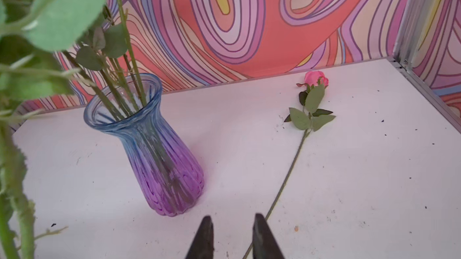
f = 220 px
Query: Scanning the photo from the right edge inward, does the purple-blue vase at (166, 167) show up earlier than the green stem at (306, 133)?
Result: no
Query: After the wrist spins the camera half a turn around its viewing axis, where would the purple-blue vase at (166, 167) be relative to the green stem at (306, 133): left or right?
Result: right
